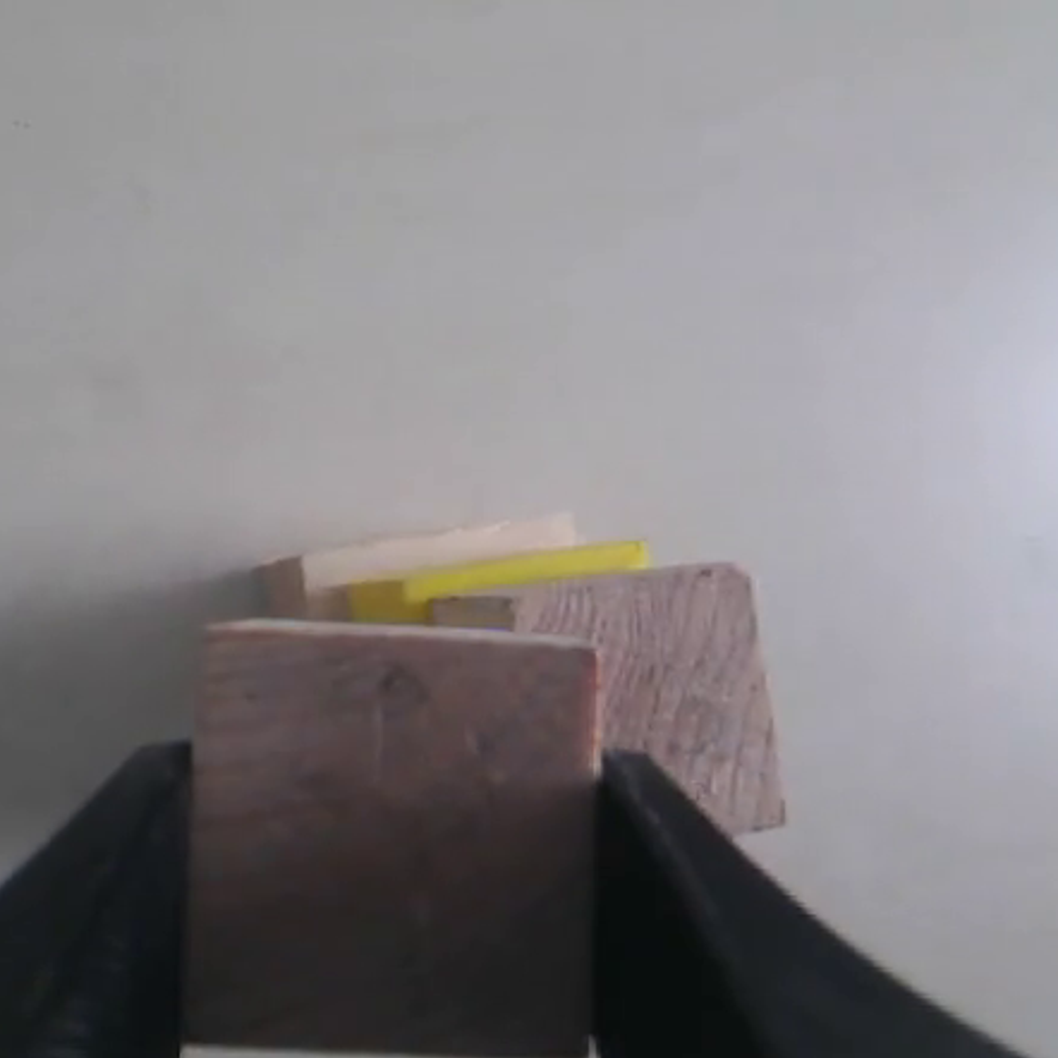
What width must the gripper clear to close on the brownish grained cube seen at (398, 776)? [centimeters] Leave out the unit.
3.7

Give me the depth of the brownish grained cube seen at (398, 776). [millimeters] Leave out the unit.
108

